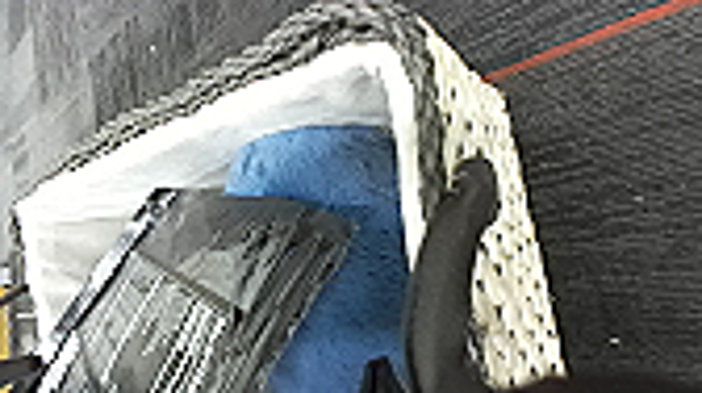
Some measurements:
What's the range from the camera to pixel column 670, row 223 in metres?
0.213 m from the camera.
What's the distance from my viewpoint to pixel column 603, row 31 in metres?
0.234 m, roughly.
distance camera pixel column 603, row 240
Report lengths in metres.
Pixel column 603, row 240 sits about 0.233 m away.
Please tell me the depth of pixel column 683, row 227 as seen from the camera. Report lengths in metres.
I'd say 0.210 m.
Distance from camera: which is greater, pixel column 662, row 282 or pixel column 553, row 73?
Pixel column 553, row 73 is further away.
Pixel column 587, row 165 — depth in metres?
0.239 m or so.
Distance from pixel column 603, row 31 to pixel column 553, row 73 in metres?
It comes to 0.036 m.
